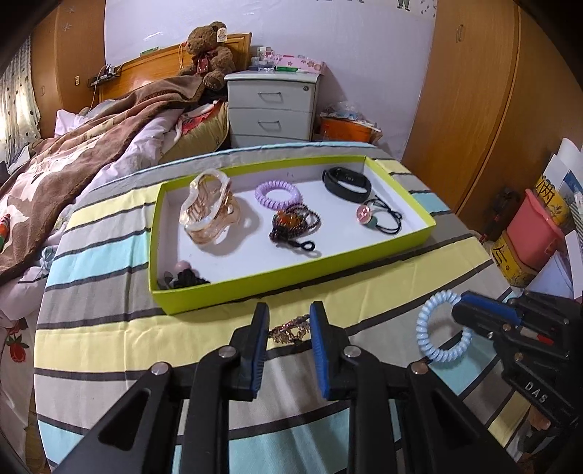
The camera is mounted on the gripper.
Which is at less depth: the lime-green tray @ (292, 283) or the grey nightstand @ (272, 109)? Tell me briefly.
The lime-green tray.
Say the depth of the charm hair elastic @ (379, 217). A rough figure will do. Tell me briefly.
Looks like 10 in.
Could you estimate how far the dark scrunchie @ (182, 279) is from the camera? A rough figure will do. Answer in a sentence.
The camera is 6 in from the dark scrunchie @ (182, 279).
How far away from the viewer does point (138, 314) sit? A rough figure will do. Answer in a sentence.
I'd say 6 in.
Tell me how far into the scene point (298, 186) sits, measured from the camera. A rough figure will do. Tell me briefly.
11 in or so.
What's the z-distance of point (327, 123) from the camera? A rough figure will do. Tell me briefly.
41 in or so.
Is point (263, 103) less than 20 in away from where the picture was taken? Write 1 for yes and 0 for no.
0
